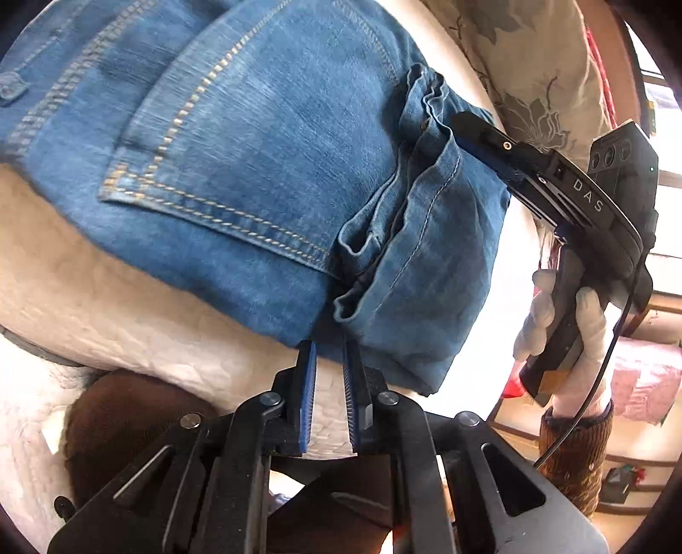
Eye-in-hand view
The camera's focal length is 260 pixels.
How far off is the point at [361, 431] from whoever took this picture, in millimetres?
About 66 mm.

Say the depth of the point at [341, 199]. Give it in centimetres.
About 12.9 cm.

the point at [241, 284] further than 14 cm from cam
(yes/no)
No.

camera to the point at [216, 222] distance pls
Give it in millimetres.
About 97 mm.

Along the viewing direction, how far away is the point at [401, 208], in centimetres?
About 14.4 cm.

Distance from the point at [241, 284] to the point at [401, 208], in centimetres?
About 9.8 cm.

